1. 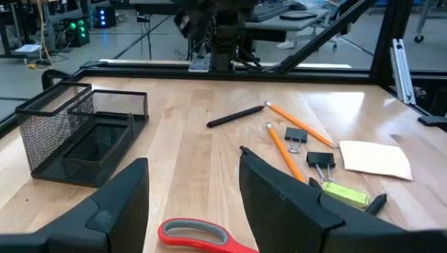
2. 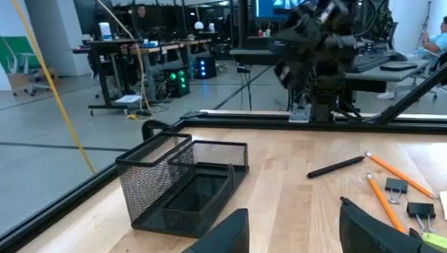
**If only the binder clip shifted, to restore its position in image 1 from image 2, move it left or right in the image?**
Left.

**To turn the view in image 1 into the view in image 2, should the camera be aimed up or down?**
Up.

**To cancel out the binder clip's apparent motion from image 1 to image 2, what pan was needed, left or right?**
Right.

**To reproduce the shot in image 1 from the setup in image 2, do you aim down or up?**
Down.

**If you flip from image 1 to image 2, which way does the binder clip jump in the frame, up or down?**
Down.

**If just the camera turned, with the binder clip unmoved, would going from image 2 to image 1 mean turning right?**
Yes.

